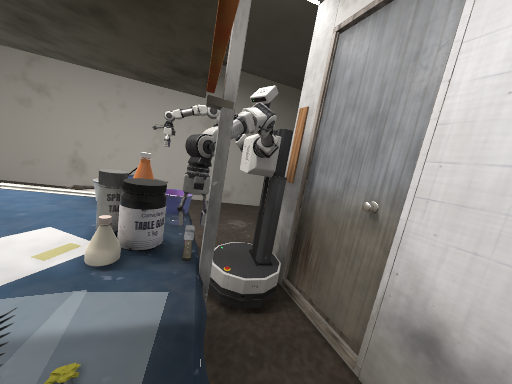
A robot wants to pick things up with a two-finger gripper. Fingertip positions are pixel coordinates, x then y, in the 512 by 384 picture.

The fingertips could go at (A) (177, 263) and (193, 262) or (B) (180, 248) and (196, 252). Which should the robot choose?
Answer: B

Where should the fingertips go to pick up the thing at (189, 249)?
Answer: [[179, 250], [195, 251]]

